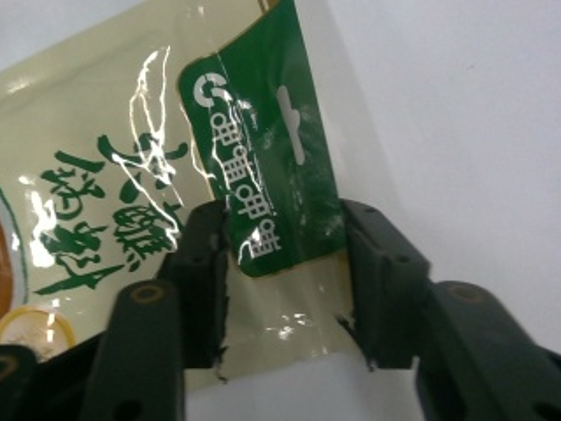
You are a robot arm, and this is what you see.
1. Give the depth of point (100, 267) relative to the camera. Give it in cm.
11.7cm
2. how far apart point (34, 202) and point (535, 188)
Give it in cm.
15.7cm
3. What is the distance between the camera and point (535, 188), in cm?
11.8cm
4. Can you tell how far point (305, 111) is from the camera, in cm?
11.1cm
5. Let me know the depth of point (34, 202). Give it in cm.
12.0cm
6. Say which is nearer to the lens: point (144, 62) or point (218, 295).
Point (218, 295)
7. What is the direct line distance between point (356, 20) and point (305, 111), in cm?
4.0cm
